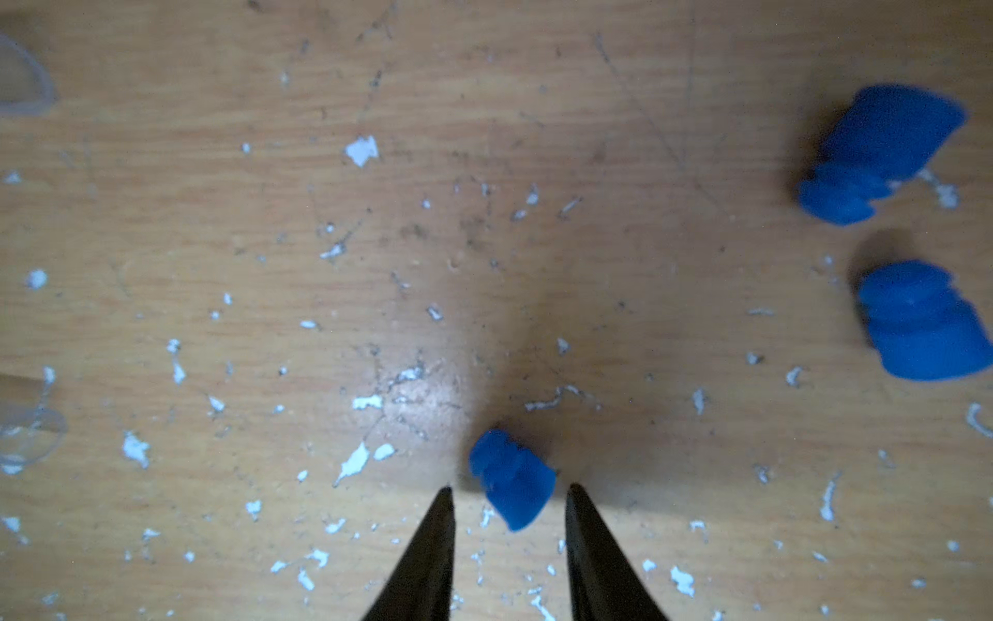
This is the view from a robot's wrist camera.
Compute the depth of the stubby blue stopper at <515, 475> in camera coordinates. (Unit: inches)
Roughly 3.5 inches.
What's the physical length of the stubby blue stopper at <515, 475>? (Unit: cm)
Roughly 2.3 centimetres.
